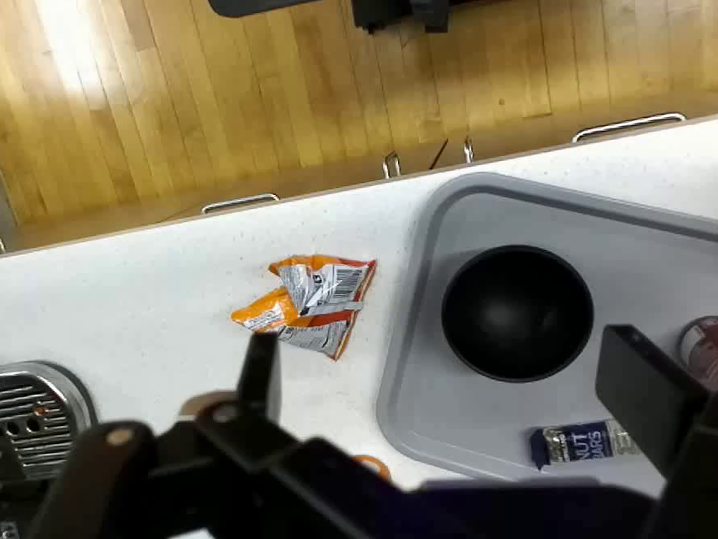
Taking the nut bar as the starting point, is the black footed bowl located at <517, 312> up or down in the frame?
Up.

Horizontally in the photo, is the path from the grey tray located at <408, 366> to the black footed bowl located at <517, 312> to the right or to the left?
Right.

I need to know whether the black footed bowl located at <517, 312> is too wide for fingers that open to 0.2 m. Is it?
No.

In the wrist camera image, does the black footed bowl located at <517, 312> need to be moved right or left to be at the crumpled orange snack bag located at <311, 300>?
Left.

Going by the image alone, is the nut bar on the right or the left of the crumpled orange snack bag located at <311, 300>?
Right.

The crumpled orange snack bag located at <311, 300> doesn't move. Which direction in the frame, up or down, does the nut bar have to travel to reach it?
Up.

